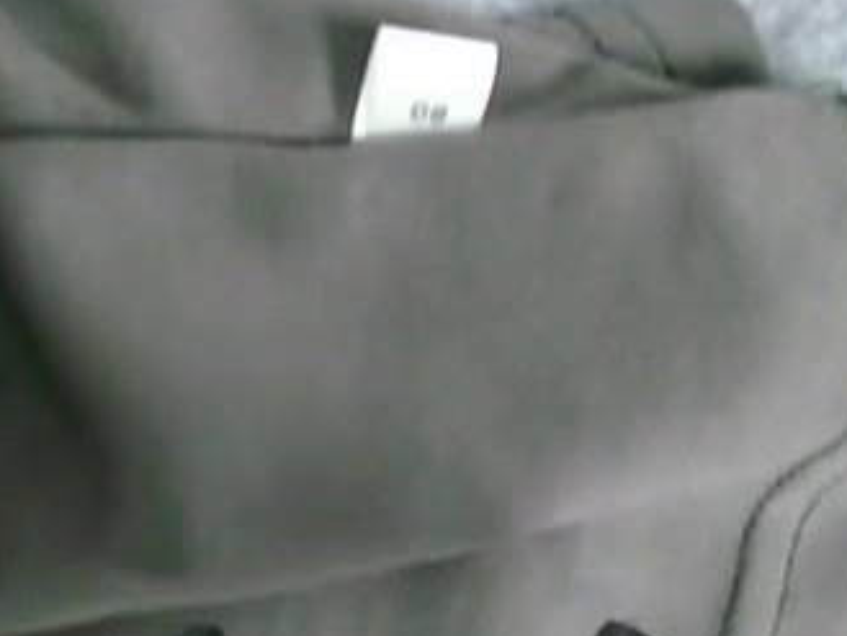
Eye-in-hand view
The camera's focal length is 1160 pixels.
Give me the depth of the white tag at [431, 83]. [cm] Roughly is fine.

About 15 cm.

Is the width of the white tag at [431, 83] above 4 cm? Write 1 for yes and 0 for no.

0

